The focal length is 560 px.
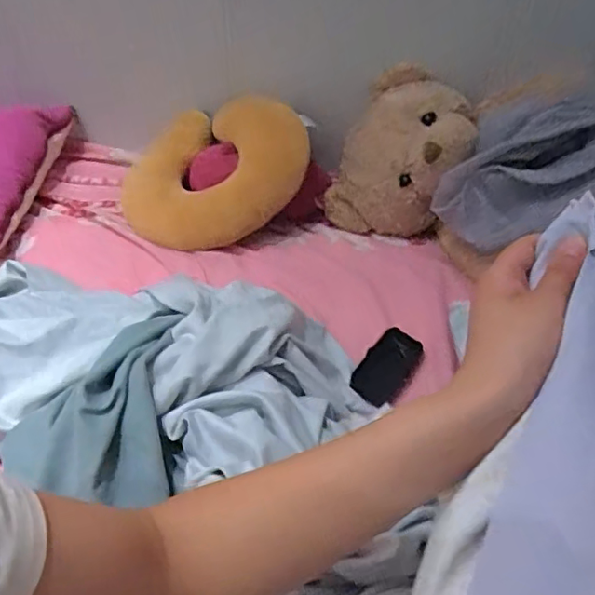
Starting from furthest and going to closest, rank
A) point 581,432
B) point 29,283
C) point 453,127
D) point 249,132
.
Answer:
1. point 249,132
2. point 453,127
3. point 29,283
4. point 581,432

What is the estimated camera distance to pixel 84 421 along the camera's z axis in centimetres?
46.9

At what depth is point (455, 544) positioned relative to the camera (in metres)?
0.31

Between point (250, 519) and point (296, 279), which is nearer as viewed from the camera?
point (250, 519)

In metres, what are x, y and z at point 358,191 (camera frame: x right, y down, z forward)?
(0.089, -0.164, 0.902)

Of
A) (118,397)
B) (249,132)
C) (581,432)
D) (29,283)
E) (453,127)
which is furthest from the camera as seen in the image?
(249,132)

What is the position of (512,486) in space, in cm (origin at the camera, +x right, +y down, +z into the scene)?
(10.8, 9.7, 30.2)

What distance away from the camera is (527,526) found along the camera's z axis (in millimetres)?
291

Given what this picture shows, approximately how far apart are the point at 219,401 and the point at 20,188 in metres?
0.60

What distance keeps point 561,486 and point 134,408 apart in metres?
0.34

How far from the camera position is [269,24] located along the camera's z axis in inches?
38.49

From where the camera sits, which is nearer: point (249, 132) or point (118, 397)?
point (118, 397)

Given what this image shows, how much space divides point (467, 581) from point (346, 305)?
591 millimetres

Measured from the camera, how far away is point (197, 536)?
0.30m

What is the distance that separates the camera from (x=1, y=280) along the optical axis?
722 millimetres

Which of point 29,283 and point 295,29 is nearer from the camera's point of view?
point 29,283

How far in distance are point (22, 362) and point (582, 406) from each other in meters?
0.54

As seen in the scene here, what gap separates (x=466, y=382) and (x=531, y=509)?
0.07 metres

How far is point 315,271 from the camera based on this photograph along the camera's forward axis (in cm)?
86.4

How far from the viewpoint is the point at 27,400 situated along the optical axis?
0.57 meters

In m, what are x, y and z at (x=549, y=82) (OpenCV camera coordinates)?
(0.366, -0.317, 0.899)

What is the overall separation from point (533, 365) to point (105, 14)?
33.69 inches

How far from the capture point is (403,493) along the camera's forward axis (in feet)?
1.03
